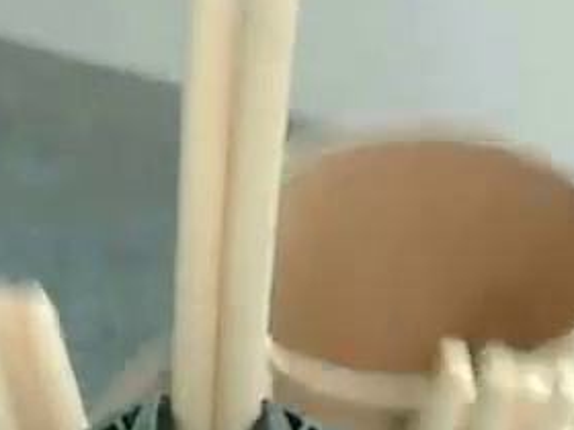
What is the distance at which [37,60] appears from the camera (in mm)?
643

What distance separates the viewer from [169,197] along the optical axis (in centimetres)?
49.8

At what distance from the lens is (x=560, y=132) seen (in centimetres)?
47.9

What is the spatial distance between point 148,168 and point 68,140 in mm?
63

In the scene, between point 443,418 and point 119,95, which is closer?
point 443,418

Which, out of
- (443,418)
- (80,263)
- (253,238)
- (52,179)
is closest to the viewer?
(253,238)

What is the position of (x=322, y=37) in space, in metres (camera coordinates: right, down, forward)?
(0.020, -0.101, 0.528)

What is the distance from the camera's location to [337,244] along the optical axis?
20.7 centimetres

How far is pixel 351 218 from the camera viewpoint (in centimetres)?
20.4

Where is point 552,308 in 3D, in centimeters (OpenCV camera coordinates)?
(5.4, 1.9, 18.6)

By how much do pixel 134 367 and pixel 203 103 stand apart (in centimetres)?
30.6

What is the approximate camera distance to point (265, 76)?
9.7 cm

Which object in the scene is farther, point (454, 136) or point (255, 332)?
point (454, 136)

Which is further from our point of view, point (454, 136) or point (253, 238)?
point (454, 136)

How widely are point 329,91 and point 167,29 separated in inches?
4.68

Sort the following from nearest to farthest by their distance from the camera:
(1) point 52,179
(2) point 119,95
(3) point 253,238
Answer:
(3) point 253,238
(1) point 52,179
(2) point 119,95

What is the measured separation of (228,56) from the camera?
0.318ft

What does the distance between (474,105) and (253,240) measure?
1.345ft

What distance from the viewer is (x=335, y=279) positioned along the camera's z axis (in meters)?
0.212

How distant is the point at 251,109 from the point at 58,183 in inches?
16.98

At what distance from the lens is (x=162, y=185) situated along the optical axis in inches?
20.00

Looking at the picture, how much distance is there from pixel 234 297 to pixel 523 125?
405mm

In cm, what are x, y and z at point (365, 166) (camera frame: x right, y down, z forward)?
(1.7, -1.0, 19.6)
